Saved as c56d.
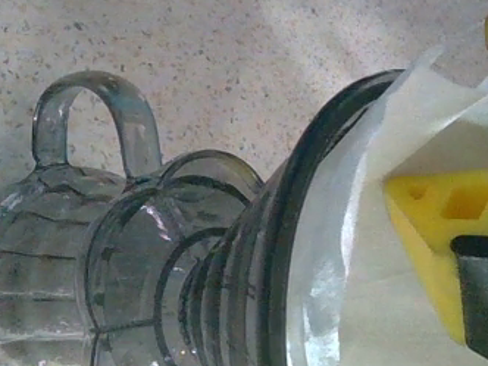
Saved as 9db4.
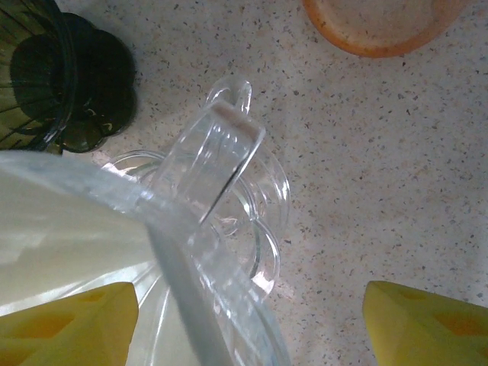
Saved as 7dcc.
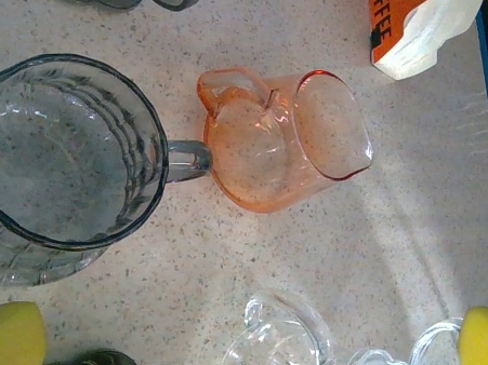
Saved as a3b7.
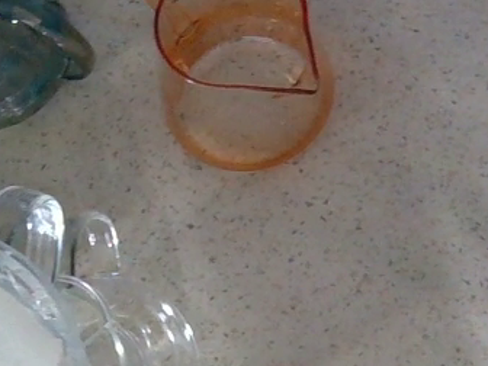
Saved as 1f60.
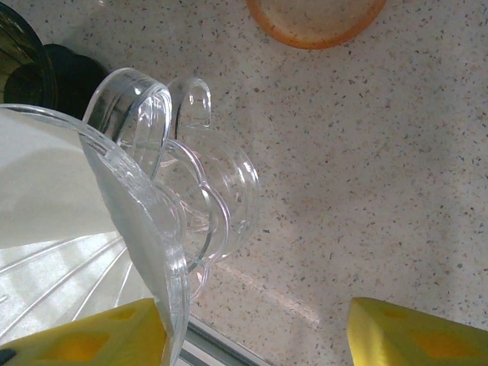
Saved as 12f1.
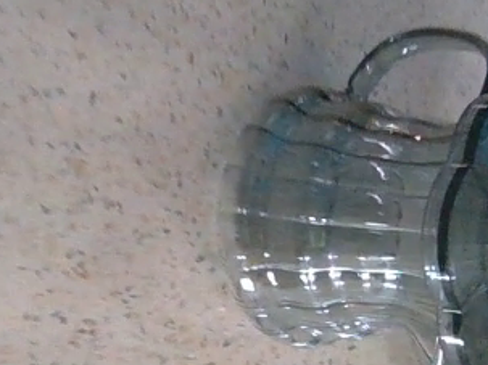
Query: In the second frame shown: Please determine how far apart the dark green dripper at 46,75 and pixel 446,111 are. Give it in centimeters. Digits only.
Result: 28.3
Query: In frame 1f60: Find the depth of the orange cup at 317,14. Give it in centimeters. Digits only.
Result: 24.2
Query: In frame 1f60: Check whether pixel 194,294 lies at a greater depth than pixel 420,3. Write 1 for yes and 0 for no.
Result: 1
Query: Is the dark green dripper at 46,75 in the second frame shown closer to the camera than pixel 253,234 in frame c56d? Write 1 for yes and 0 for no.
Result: 0
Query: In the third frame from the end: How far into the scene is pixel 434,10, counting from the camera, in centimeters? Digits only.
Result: 36.5
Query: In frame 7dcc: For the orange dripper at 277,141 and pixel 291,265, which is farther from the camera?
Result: pixel 291,265
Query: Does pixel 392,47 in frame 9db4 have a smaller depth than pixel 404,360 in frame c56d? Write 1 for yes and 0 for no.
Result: 0
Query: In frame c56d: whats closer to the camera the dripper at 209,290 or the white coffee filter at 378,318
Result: dripper
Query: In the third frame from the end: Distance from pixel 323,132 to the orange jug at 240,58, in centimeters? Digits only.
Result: 7.3
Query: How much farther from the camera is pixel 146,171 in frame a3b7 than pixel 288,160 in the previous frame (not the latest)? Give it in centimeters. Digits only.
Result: 9.7
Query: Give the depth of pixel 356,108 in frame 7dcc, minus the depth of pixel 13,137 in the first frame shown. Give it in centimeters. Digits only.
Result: 5.9
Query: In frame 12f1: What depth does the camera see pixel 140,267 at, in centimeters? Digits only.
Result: 22.8
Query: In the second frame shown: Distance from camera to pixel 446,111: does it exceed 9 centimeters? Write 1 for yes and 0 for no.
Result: 1
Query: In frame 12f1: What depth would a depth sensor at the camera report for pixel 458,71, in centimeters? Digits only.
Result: 39.2
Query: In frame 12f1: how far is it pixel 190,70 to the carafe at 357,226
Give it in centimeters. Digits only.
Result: 8.8
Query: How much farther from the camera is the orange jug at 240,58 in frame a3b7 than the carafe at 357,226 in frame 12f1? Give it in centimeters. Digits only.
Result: 15.8
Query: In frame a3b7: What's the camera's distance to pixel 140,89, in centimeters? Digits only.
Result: 37.0
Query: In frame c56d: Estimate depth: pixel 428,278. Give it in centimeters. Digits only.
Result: 13.3
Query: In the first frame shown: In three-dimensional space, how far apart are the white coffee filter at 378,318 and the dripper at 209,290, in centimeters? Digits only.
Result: 5.9
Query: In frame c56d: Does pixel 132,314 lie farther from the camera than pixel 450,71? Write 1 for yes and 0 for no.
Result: 0
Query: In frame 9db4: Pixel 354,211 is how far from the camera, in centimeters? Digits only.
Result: 22.1
